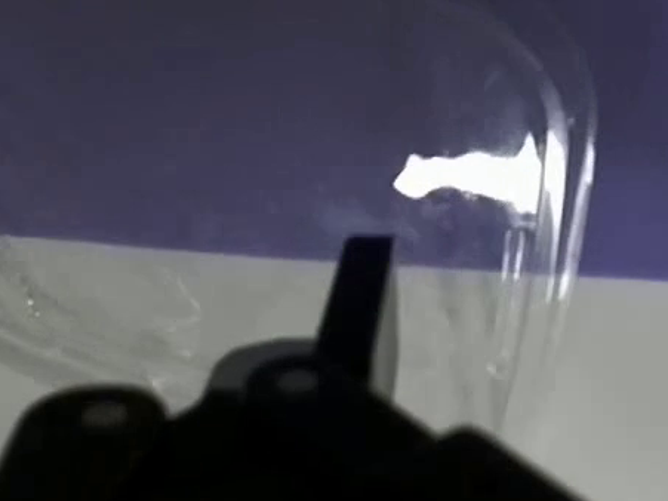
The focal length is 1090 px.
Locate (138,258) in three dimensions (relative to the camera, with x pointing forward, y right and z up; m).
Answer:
(0.285, -0.048, -0.002)

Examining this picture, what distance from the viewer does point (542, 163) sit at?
0.236 meters

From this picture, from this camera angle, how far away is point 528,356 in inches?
10.00

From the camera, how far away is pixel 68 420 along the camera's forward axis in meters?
0.112

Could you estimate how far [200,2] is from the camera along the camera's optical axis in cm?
25.4

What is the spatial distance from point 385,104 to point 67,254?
9.8 cm

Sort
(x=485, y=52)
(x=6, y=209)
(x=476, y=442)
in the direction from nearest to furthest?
(x=476, y=442) → (x=485, y=52) → (x=6, y=209)

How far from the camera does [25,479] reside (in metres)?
0.106

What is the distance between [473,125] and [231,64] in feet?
0.194

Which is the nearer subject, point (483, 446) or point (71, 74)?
point (483, 446)

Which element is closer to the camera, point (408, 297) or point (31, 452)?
point (31, 452)

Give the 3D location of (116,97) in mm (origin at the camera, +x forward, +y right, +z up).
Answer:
(271, -52, 38)

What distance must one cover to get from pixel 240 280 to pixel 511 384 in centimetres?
7.2

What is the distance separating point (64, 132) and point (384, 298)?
163mm

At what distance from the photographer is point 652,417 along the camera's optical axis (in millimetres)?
247

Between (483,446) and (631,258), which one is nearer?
(483,446)

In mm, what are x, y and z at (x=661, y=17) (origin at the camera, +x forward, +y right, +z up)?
(215, 67, 48)

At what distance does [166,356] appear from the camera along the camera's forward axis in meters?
0.292

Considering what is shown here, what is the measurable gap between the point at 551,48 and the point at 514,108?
0.016 meters

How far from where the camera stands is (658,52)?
0.716 feet

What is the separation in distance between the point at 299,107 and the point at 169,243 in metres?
0.052

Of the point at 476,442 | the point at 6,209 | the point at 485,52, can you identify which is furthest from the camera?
the point at 6,209

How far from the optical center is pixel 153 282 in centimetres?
28.6
